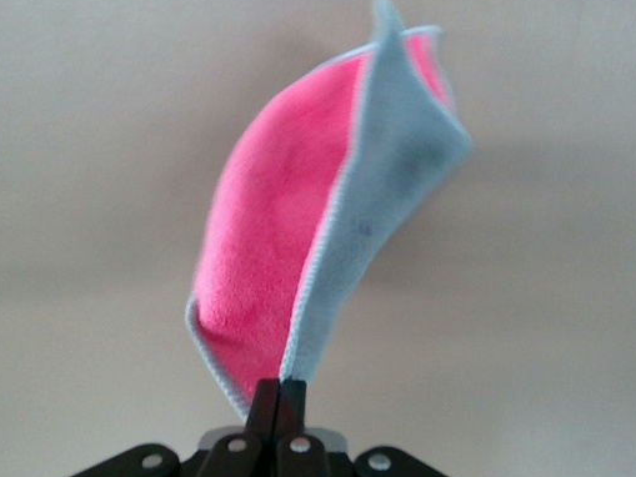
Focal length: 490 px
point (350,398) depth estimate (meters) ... 0.432
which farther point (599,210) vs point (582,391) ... point (582,391)
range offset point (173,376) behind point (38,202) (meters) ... 0.060
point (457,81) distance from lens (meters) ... 0.340
